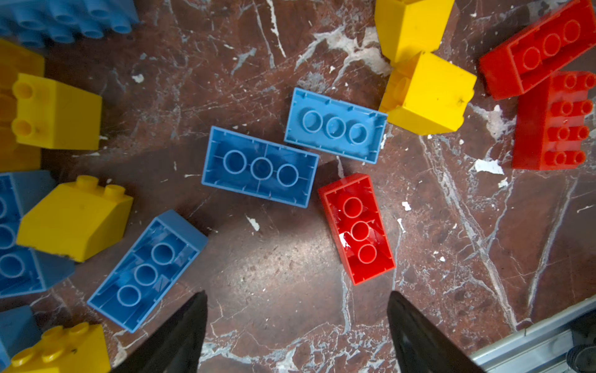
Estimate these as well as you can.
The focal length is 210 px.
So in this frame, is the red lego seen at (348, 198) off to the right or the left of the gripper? right
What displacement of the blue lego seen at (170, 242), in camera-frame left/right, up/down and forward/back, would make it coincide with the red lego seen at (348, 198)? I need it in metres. right by 0.109, up by 0.024 and forward by 0.008
